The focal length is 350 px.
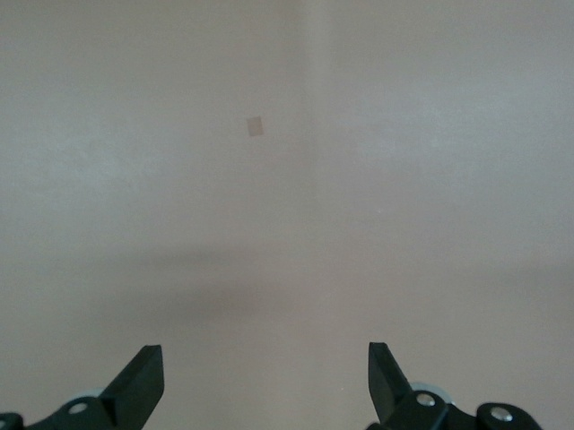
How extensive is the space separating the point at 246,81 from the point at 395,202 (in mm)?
311

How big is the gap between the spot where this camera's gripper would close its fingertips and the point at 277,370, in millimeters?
486

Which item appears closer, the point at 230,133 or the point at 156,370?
the point at 156,370

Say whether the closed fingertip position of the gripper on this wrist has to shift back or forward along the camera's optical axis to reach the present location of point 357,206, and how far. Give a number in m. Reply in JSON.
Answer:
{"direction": "forward", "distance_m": 0.404}

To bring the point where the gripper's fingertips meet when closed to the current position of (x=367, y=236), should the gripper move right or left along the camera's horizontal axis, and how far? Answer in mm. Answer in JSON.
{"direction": "right", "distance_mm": 138}

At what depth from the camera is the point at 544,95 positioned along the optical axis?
1.756 feet

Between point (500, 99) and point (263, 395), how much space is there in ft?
2.066

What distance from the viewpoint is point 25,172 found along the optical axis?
1.926 feet

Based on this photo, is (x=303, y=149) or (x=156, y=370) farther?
(x=303, y=149)

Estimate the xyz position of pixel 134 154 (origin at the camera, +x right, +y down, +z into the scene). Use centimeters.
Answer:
(-25.7, -10.7, 57.6)

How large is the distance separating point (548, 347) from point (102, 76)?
866 mm

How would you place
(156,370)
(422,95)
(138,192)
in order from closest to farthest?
(156,370) → (422,95) → (138,192)

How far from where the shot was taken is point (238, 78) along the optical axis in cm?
55.4

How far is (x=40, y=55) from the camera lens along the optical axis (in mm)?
564

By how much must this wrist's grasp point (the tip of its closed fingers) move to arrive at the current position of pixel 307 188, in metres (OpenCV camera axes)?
(0.039, -0.112, 0.404)

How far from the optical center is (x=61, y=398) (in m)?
0.631

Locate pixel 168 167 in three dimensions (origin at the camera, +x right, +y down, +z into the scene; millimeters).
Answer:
(-202, -86, 575)

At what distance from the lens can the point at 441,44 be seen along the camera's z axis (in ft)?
1.752

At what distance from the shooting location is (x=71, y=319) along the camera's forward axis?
61.3cm

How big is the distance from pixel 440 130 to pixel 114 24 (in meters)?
0.549

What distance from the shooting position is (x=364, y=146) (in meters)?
0.557

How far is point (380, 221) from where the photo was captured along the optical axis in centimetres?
56.9

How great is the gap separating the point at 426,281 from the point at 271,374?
311mm

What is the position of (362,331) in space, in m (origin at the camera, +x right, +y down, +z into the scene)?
(0.124, 0.193, 0.591)

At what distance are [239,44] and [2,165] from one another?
45.2 cm

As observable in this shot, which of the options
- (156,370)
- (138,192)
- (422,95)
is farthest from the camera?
(138,192)

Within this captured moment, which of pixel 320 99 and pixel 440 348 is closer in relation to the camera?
pixel 320 99
